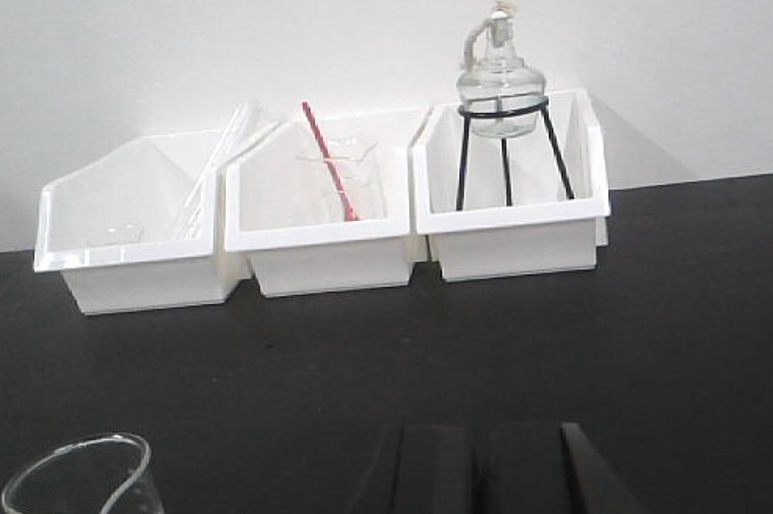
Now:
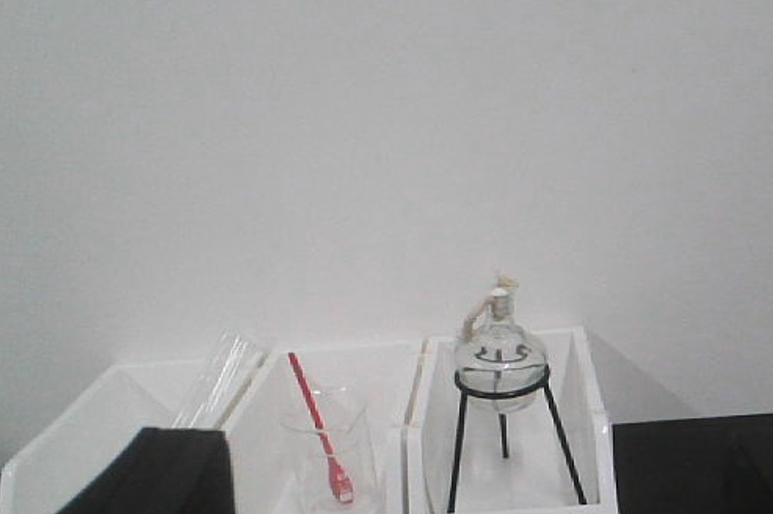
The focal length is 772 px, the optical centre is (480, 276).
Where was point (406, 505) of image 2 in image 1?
[413, 208]
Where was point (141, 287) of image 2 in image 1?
[162, 56]
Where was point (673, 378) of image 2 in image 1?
[672, 140]
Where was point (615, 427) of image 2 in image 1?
[615, 189]
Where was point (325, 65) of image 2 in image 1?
out of view
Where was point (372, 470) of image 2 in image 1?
[384, 219]
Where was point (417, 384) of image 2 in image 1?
[424, 128]
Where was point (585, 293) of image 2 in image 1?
[586, 52]
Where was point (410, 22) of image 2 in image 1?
out of view
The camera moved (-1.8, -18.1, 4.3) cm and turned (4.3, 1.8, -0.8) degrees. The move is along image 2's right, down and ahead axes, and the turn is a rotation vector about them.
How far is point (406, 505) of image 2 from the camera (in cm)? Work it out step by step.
Same point in image 1: (413, 208)
Lens distortion: small
Corrected for the turn = (413, 208) rotated by (-4.3, -1.8, 0.8) degrees = (389, 265)
Parallax in y = 265 - 505 = -240 px
Pixels from centre = 265 - 276 = -11 px
Depth = (focal length * move down - pixels from centre * move ahead) / parallax = (772 * (-18.1) - (-11) * 4.3) / (-240) = (-13973.2 - (-47.3)) / (-240) = -13925.9 / (-240) = 58.0 cm
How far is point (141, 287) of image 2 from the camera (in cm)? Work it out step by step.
Same point in image 1: (162, 56)
Lens distortion: small
Corrected for the turn = (162, 56) rotated by (-4.3, -1.8, 0.8) degrees = (142, 110)
Parallax in y = 110 - 287 = -177 px
Pixels from centre = 110 - 276 = -166 px
Depth = (focal length * move down - pixels from centre * move ahead) / parallax = (772 * (-18.1) - (-166) * 4.3) / (-177) = (-13973.2 - (-713.8)) / (-177) = -13259.4 / (-177) = 74.9 cm
